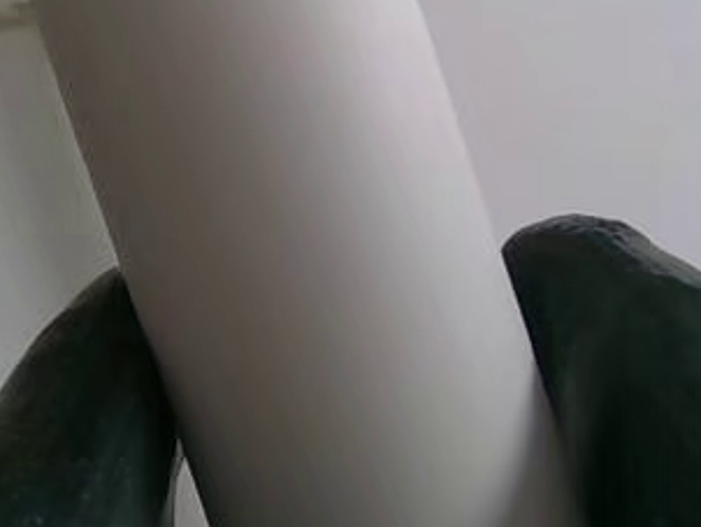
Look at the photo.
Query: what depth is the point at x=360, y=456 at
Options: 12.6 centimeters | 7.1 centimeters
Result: 7.1 centimeters
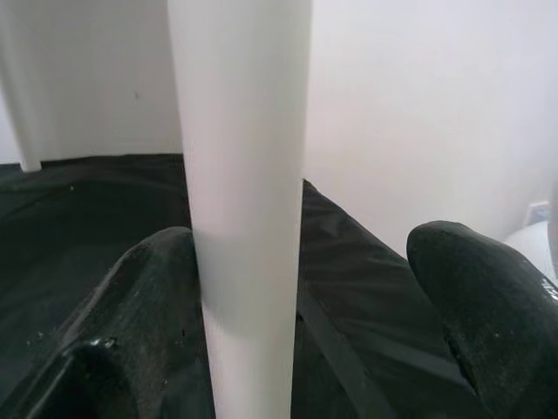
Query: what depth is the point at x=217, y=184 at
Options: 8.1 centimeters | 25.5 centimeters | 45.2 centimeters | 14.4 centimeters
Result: 8.1 centimeters
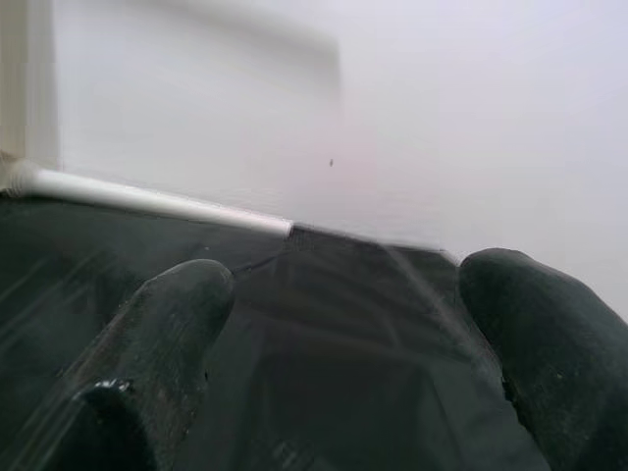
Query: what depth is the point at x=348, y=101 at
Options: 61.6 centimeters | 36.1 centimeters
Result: 61.6 centimeters
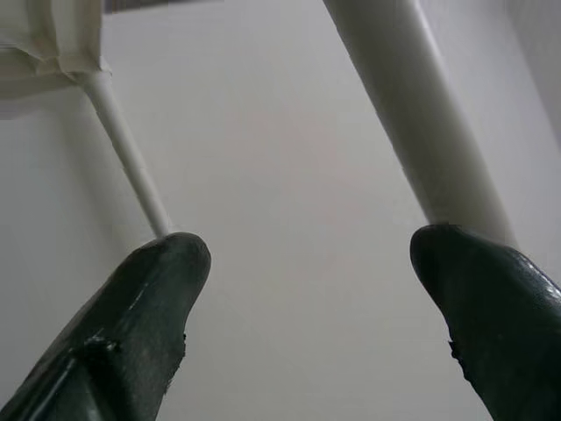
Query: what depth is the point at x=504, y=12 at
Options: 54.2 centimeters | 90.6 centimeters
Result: 90.6 centimeters
